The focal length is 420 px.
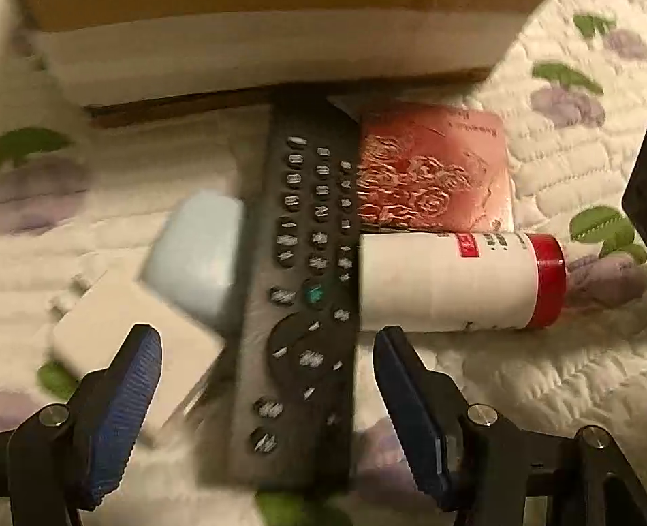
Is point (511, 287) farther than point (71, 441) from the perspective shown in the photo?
Yes

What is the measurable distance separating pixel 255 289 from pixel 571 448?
0.322ft

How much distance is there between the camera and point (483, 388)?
134 mm

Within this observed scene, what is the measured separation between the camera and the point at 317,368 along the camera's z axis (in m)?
0.122

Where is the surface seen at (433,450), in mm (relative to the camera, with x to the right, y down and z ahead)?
(23, 37, 76)

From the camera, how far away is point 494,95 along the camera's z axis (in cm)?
19.4

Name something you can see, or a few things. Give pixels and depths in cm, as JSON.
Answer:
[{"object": "pale blue rounded case", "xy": [201, 258], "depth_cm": 13.8}, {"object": "red embossed case", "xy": [432, 169], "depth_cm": 16.7}, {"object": "black remote", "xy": [303, 299], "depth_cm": 12.9}, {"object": "red cap", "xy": [549, 281], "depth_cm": 13.1}, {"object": "white charger", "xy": [137, 303], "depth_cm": 12.7}]

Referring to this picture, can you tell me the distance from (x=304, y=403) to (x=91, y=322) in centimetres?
7.3

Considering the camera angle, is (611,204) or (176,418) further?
(611,204)

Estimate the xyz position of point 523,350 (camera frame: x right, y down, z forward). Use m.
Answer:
(0.074, 0.033, 0.139)

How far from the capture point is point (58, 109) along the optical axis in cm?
16.3

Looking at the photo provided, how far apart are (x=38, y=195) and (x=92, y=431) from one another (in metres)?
0.125

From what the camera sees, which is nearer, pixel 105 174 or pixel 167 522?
pixel 167 522

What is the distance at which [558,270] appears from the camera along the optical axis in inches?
5.22

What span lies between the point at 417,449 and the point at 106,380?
7.0 cm

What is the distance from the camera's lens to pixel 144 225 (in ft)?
0.489

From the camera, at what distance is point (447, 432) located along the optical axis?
7.6 cm

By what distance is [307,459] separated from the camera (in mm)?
112
